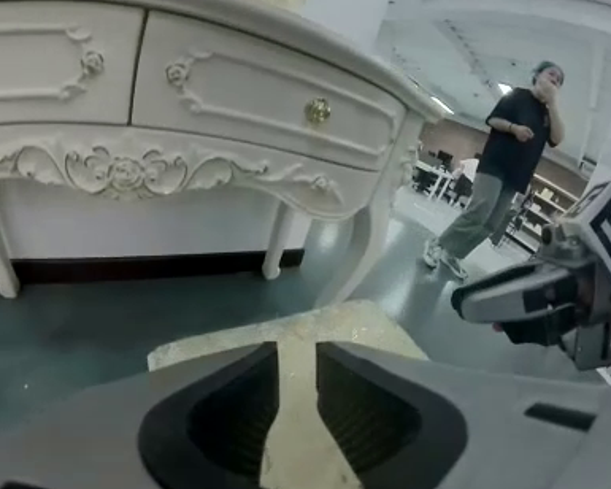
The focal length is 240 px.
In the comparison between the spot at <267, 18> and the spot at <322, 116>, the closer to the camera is the spot at <267, 18>.
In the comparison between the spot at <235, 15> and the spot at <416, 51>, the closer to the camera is the spot at <235, 15>.
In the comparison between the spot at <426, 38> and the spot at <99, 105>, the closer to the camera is the spot at <99, 105>.
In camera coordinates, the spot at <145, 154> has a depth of 215 millimeters.
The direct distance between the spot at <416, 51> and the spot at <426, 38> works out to 521 millimeters.
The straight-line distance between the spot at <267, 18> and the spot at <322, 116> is 127 millimeters.
